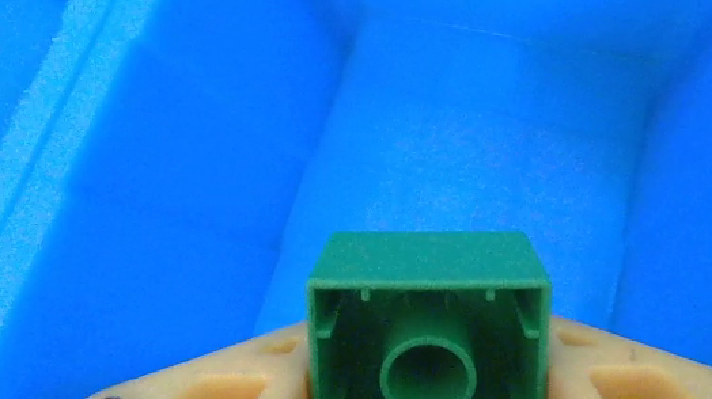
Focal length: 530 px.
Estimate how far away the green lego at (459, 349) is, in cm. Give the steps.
True span ≈ 3.1 cm
Endpoints: (310, 349), (548, 349)
Apparent span = 548 − 310 = 238 px
Distance = focal length × true span ÷ apparent span = 530 × 3.1 ÷ 238 = 6.9 cm
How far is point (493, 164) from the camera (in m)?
0.210
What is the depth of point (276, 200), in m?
0.194
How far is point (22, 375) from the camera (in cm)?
10.5
